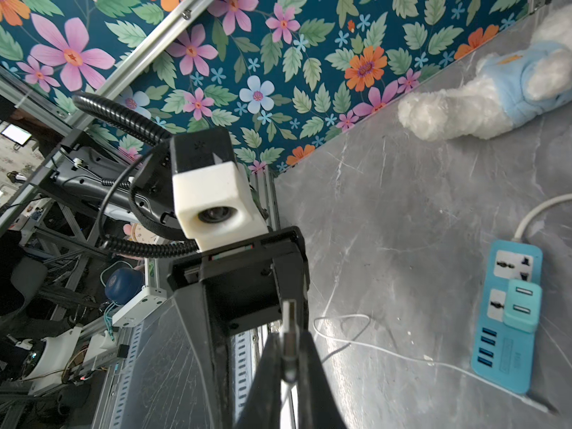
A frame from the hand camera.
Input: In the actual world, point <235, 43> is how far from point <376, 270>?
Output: It's about 0.517 m.
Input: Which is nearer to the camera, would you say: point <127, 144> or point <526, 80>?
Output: Should be point <526, 80>.
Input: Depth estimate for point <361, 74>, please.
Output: 0.582 m.
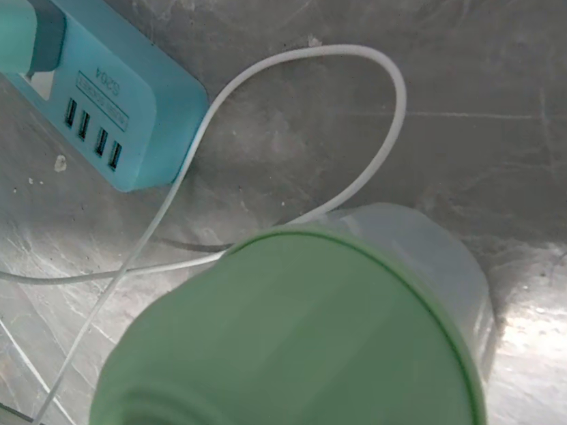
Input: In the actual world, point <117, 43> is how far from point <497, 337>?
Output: It's about 0.184 m.
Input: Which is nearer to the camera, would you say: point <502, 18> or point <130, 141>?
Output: Should be point <502, 18>.
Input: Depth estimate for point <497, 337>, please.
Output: 0.157 m.
